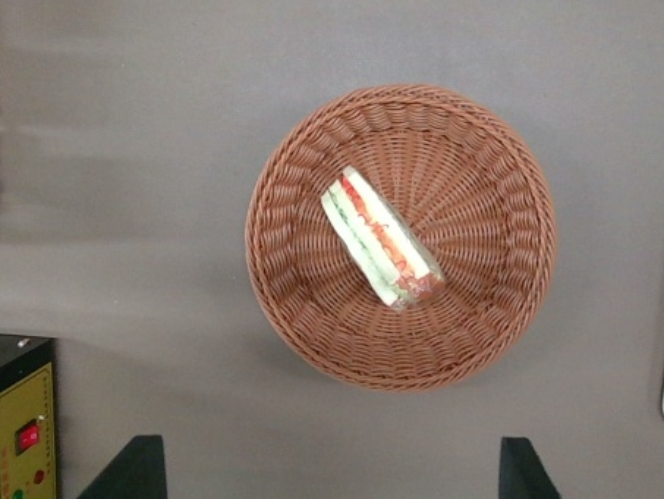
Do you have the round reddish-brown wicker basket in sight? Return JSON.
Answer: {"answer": true}
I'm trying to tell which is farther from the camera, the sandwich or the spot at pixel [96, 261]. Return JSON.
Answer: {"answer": "spot at pixel [96, 261]"}
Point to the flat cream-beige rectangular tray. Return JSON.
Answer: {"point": null}
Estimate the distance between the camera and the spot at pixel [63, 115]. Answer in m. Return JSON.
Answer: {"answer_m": 0.603}
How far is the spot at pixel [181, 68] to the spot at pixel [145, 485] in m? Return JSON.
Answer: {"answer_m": 0.515}
